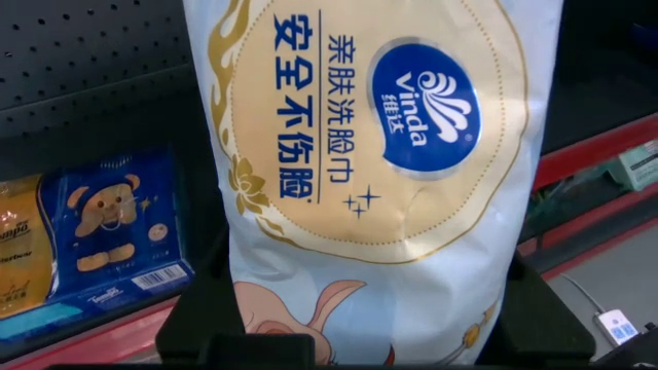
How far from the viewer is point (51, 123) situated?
1.544 ft

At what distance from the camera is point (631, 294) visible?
1203 millimetres

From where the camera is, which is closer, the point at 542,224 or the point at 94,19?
the point at 94,19

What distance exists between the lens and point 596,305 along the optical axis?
1.185 m

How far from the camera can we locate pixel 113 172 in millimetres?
348

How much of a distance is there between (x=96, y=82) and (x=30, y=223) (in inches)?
8.80

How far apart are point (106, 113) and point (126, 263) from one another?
11.51 inches

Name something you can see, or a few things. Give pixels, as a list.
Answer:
- held pack (371, 176)

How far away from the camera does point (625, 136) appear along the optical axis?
44.9cm

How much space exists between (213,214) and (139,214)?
3.37 inches

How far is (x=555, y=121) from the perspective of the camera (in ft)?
1.477

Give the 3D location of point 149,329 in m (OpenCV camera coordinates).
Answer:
(-0.170, 0.137, 0.330)

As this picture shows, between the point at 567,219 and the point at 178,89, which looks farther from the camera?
the point at 567,219

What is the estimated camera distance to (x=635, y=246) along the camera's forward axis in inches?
51.22

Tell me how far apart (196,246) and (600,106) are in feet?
1.820

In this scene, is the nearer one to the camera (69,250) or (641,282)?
(69,250)

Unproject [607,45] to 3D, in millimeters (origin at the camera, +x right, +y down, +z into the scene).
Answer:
(461, -233, 548)

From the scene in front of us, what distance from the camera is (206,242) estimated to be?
1.205 ft
